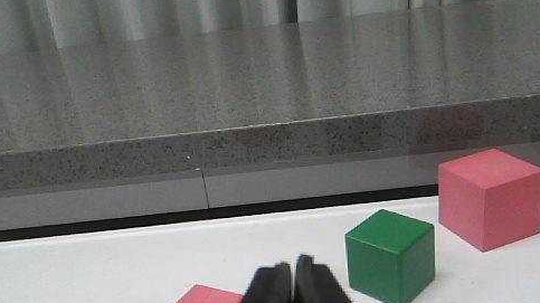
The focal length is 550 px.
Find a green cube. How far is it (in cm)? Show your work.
Position in the image: (391, 246)
Edges: (348, 259), (434, 259)
Apparent size = 434 − 348 = 86 px
Real size ≈ 6.5 cm
Depth = focal length × real size ÷ apparent size = 550 × 6.5 ÷ 86 = 41.6 cm
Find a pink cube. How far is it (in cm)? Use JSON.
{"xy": [490, 188], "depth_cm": 43.4}
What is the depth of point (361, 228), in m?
0.421
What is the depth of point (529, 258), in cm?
44.1
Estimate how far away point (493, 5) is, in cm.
101.4
